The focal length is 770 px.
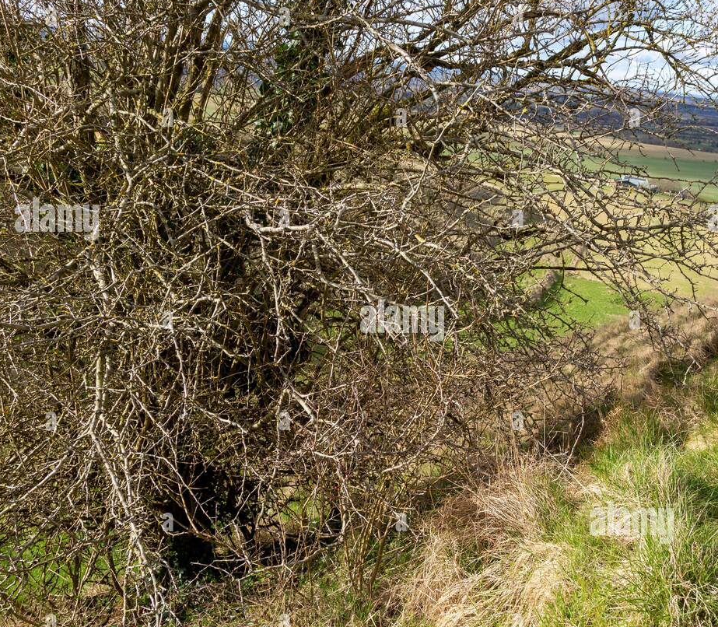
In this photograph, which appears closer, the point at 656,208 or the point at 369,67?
the point at 656,208

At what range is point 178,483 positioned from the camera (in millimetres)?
4690

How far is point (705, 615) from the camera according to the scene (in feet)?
11.0

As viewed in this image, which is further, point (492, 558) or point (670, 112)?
point (670, 112)

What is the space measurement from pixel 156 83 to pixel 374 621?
3.69 metres

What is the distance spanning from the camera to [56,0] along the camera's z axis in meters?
4.64

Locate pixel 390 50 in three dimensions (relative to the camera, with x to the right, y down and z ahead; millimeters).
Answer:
(216, -1773, 5291)

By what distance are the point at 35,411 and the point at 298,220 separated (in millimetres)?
2070

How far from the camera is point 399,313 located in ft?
14.5

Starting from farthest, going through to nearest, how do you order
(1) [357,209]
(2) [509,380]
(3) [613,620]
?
1. (2) [509,380]
2. (1) [357,209]
3. (3) [613,620]

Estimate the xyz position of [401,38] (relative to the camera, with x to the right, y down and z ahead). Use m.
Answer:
(0.31, -1.96, 5.59)

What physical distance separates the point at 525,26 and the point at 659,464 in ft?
10.7

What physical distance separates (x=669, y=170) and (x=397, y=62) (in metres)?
2.71

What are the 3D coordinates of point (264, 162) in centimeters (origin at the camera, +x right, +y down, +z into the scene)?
(-59, -94, 492)

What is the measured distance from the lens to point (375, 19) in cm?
511

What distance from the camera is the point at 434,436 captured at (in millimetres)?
3870

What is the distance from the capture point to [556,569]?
3.94 m

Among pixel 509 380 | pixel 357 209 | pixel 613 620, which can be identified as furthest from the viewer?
pixel 509 380

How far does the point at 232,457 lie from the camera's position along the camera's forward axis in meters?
4.88

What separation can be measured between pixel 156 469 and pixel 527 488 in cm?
226

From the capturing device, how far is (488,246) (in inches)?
203

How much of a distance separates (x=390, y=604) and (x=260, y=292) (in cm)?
218

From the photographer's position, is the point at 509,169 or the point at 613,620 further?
the point at 509,169
